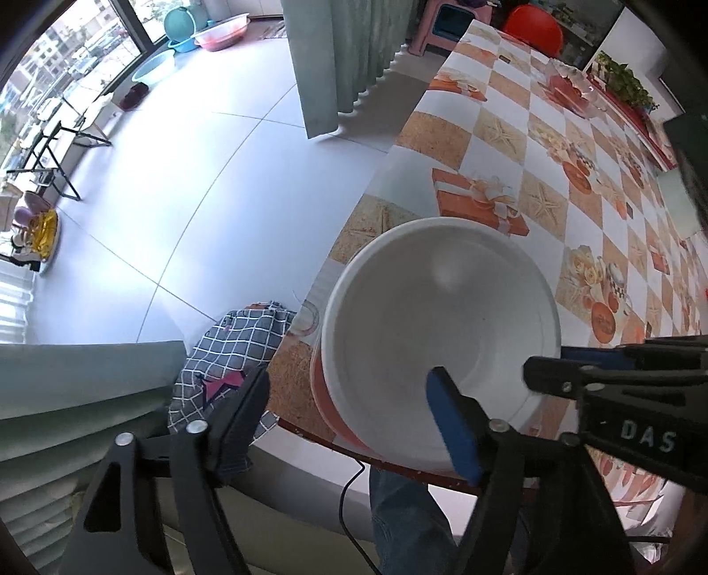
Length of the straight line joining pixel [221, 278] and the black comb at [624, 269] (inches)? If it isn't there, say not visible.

not visible

Now find how far pixel [441, 164] is from pixel [436, 267]. (Unit: inches)

4.9 inches

